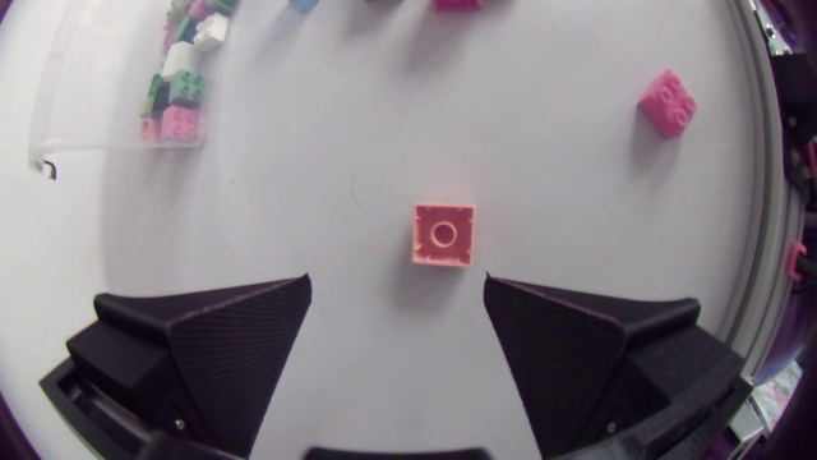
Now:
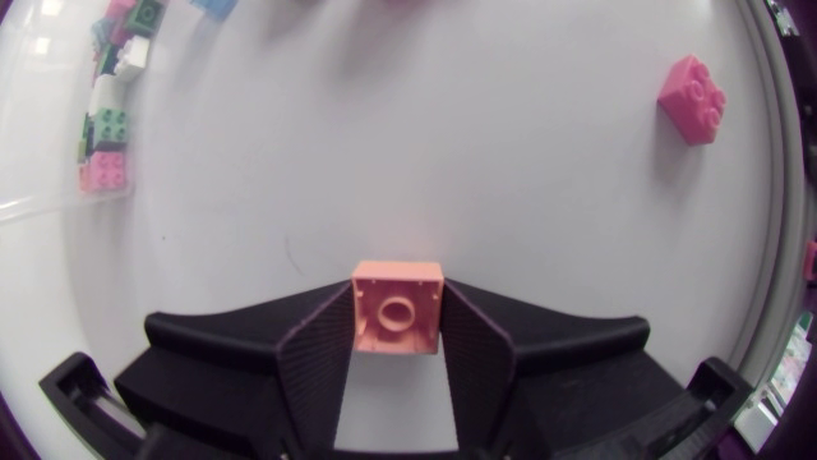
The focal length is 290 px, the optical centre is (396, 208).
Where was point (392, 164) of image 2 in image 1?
[439, 132]
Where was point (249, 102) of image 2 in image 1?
[331, 80]
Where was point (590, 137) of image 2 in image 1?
[580, 126]
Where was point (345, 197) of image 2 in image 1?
[403, 153]
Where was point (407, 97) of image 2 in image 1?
[453, 88]
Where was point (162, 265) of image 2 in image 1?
[226, 206]
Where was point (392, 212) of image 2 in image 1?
[436, 165]
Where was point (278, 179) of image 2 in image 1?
[352, 137]
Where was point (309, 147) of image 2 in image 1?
[379, 116]
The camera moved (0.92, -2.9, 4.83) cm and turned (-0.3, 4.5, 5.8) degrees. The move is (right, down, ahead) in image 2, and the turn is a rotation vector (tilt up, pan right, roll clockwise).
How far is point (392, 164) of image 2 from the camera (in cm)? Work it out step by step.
Match in image 1: (439, 132)
Lens distortion: small
Without the rotation = (439, 132) rotated by (0.3, -4.5, -5.8) degrees = (408, 128)
Parallax in y = 128 - 164 = -36 px
Pixels from centre = 128 - 208 = -80 px
Depth = (focal length * move down - pixels from centre * move ahead) / parallax = (290 * (-2.9) - (-80) * 4.83) / (-36) = (-841 - (-386.4)) / (-36) = -454.6 / (-36) = 12.6 cm
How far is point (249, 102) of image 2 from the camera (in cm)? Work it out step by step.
Match in image 1: (331, 80)
Lens distortion: too large to triangulate
Depth ~ 13.2 cm
